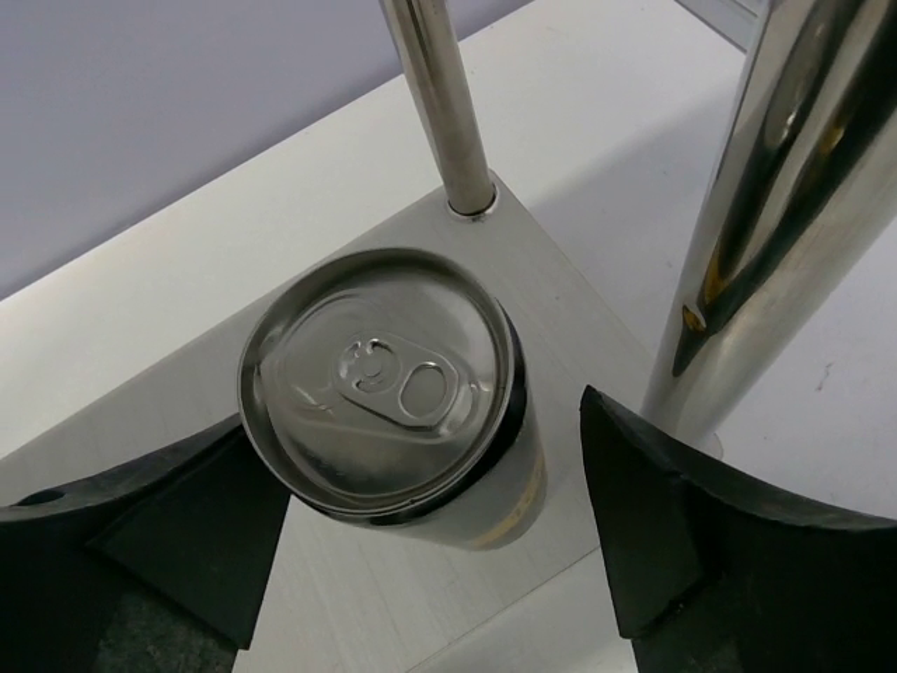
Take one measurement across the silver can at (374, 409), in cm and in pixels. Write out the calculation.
Real size ≈ 5.6 cm
Endpoints: (248, 434), (526, 381)
Size in the image = √((526 − 248)² + (434 − 381)²) = 283 px
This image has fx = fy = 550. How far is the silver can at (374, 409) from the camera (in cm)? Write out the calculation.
Distance from the camera = focal length × real size ÷ size in the image = 550 × 5.6 ÷ 283 = 10.9 cm
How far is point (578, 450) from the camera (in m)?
0.233
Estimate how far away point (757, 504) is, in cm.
7.3
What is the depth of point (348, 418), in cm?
10.7
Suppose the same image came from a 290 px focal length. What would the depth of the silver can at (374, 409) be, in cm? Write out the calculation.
Distance from the camera = focal length × real size ÷ size in the image = 290 × 5.6 ÷ 283 = 5.7 cm
